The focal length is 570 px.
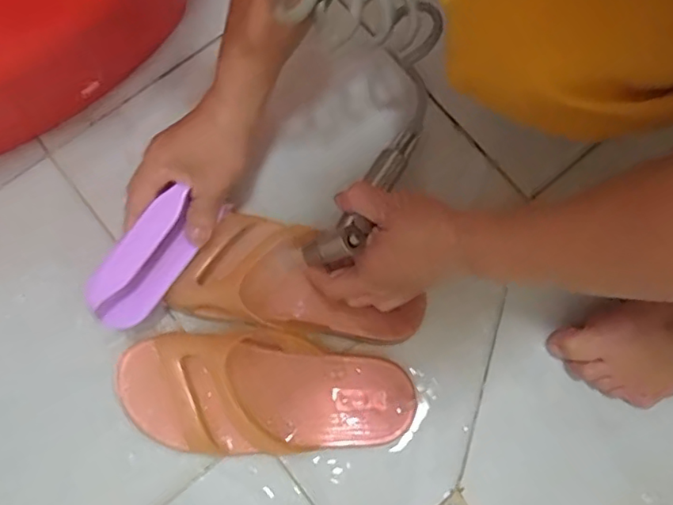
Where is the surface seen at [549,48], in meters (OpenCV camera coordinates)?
(0.103, -0.099, 0.275)

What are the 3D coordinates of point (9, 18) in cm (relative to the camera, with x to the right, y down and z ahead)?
(-23.5, -16.8, 40.8)

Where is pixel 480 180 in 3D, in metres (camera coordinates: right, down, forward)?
(0.129, -0.065, 0.512)

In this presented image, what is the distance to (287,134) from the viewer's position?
1.678 feet

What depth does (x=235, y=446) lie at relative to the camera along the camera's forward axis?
44.2 centimetres

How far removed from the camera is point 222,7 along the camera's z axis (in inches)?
20.96

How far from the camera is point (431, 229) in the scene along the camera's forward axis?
0.387m

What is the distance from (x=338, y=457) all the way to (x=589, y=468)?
8.15 inches

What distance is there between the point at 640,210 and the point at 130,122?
422 millimetres

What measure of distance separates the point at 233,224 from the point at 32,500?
0.850ft

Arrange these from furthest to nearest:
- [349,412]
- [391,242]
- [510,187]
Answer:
[510,187] > [349,412] > [391,242]

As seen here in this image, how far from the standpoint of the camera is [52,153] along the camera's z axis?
0.505 metres

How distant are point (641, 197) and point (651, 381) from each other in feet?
0.699

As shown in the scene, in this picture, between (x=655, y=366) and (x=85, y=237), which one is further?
(x=85, y=237)

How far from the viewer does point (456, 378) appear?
0.467m

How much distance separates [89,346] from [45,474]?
0.329ft

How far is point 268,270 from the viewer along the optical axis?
0.457 m

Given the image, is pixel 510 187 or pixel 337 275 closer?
pixel 337 275

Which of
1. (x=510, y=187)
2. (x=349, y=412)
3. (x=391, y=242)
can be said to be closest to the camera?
(x=391, y=242)

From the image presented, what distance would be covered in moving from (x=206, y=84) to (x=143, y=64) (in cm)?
6.2

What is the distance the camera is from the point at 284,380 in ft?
1.505

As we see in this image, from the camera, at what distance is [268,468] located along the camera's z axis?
1.479ft
